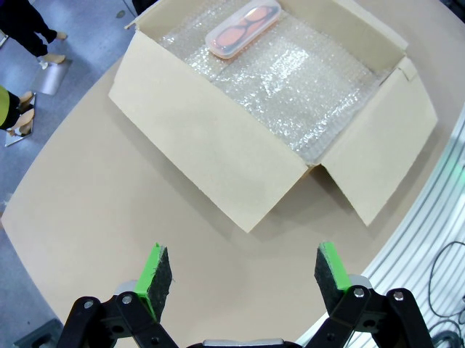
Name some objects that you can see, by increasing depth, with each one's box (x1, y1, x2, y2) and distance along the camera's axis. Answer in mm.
- cardboard box: [110, 0, 437, 232], 331 mm
- orange glasses: [206, 0, 281, 59], 419 mm
- bubble wrap: [160, 0, 387, 165], 420 mm

